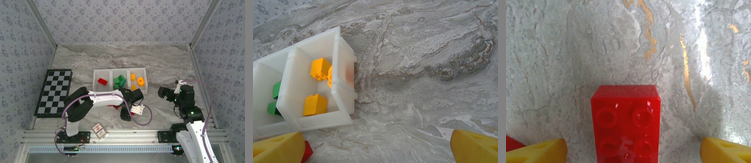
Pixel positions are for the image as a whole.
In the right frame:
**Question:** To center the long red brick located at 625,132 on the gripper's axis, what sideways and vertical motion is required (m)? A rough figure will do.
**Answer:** Adjust 0.00 m to the left and 0.02 m up.

